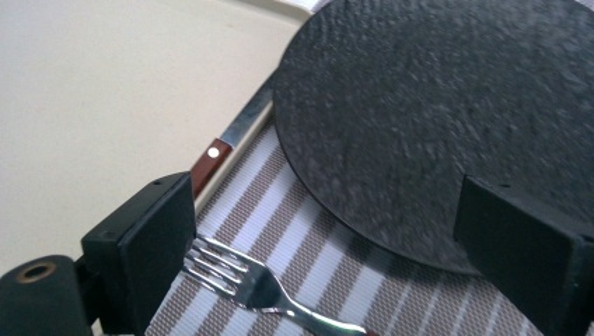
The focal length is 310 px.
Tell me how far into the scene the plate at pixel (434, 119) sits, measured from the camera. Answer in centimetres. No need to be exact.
18 cm
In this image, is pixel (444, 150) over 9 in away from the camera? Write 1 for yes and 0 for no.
0
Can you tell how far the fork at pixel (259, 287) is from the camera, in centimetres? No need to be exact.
16 cm
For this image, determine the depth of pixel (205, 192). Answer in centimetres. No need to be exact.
18 cm
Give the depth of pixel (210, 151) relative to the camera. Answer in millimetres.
183 mm
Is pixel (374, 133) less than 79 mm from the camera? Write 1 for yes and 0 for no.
0
